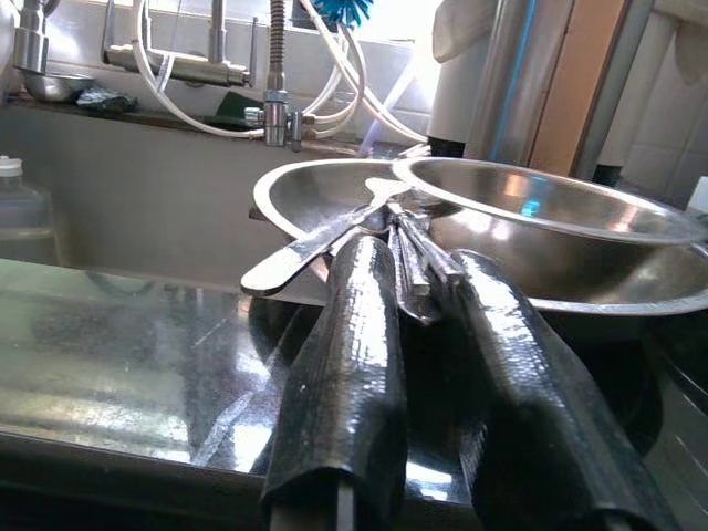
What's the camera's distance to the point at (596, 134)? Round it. 0.35 meters.
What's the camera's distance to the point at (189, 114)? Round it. 0.54 meters.
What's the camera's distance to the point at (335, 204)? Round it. 0.26 meters.
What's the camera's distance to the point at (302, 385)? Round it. 0.06 meters.
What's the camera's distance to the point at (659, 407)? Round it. 0.13 meters.
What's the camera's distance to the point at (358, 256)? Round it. 0.09 meters.
